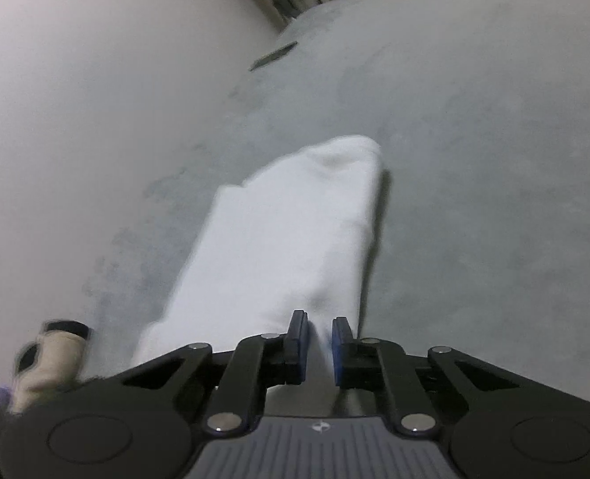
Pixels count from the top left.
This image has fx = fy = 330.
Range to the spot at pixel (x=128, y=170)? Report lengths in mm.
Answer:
1270
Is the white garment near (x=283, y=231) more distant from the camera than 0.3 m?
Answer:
No
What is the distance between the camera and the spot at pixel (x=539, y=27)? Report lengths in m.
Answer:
0.229
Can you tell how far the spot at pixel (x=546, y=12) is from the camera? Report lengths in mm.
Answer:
240
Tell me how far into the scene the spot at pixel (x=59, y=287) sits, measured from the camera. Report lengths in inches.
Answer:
39.0
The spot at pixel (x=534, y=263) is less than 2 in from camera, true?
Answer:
No
